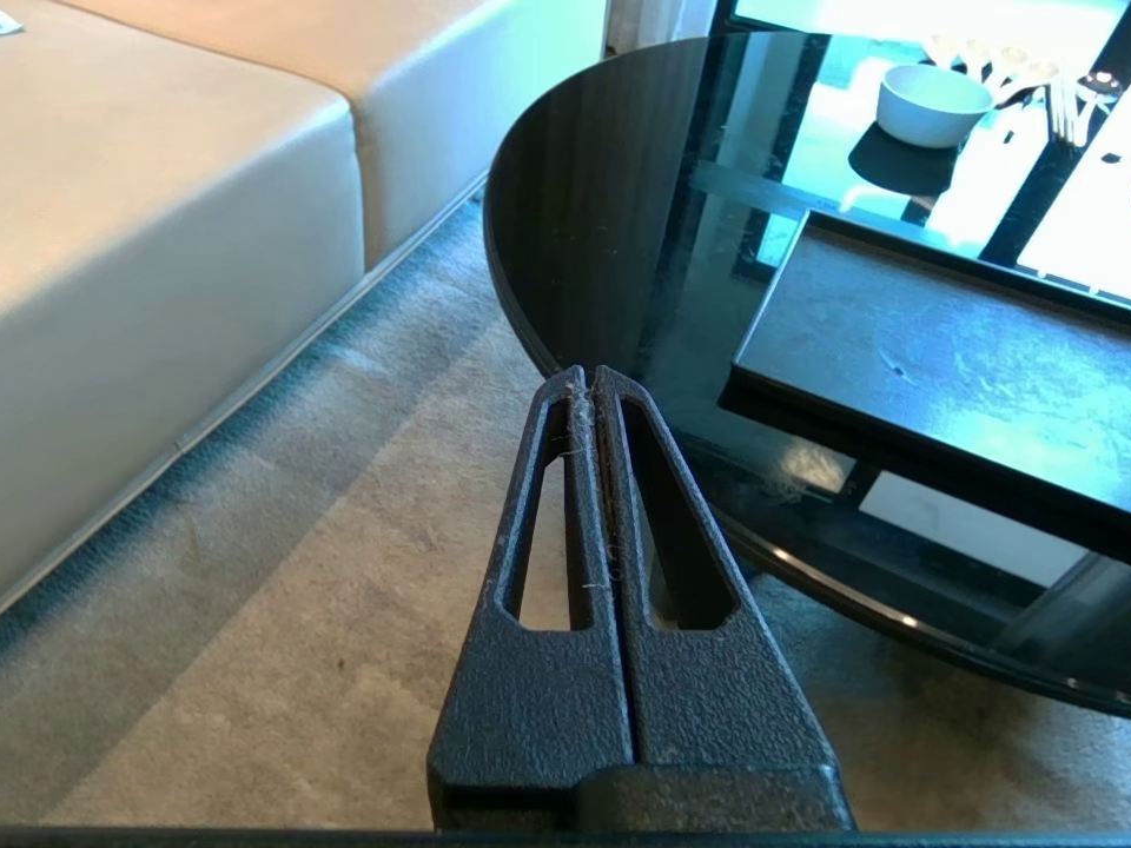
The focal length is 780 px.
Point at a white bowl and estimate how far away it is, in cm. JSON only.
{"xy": [933, 101], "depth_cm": 87.1}
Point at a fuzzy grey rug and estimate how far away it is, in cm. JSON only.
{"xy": [200, 687], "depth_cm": 83.2}
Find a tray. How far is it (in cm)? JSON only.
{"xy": [1055, 404], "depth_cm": 55.0}
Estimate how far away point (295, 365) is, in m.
1.196
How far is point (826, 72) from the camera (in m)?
0.958
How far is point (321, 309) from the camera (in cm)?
104.9
